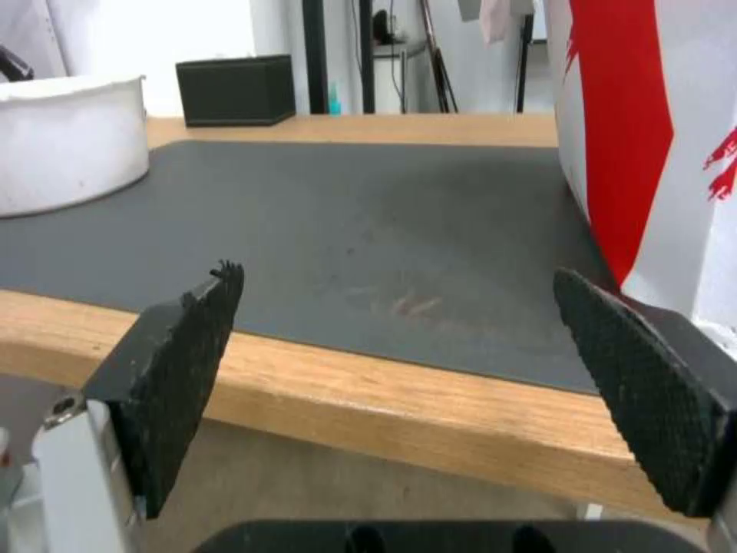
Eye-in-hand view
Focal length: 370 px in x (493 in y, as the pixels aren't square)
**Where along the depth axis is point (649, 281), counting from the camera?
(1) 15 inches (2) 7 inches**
(2) 7 inches

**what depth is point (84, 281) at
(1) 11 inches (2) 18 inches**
(1) 11 inches

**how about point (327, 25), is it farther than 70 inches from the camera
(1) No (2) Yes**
(1) No

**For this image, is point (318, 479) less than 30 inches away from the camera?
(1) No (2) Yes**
(1) No

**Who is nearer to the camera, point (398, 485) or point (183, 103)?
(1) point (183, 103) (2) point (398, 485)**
(1) point (183, 103)

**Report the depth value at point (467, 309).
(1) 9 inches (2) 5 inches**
(1) 9 inches

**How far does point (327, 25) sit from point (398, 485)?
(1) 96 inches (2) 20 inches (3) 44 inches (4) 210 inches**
(3) 44 inches

